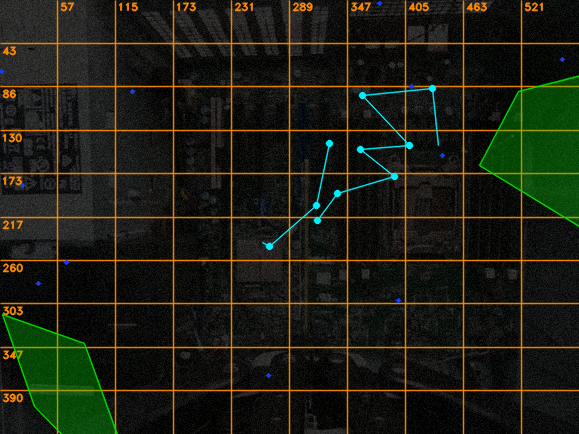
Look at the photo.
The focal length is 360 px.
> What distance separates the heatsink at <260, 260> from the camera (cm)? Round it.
35 centimeters
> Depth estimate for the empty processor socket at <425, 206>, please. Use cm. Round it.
34 centimeters
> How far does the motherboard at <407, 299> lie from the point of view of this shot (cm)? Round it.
35 centimeters
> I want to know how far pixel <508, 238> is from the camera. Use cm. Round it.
34 centimeters
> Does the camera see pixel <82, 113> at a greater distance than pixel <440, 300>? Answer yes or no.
no
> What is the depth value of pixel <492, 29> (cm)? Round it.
31 centimeters
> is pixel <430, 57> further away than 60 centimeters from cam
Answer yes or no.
no
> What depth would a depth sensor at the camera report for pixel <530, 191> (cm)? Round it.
33 centimeters
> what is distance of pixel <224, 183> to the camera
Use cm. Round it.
34 centimeters
